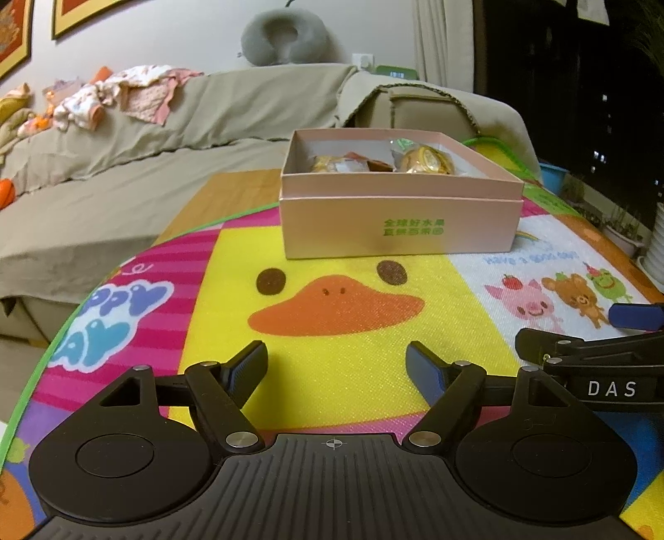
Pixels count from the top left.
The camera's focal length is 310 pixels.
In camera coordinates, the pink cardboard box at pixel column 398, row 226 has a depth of 8.7 inches.
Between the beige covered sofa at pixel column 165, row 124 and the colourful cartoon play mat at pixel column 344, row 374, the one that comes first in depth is the colourful cartoon play mat.
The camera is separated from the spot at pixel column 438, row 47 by 27.1 inches.
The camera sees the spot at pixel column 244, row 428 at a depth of 2.5 inches.
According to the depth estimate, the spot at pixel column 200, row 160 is 29.4 inches from the camera.
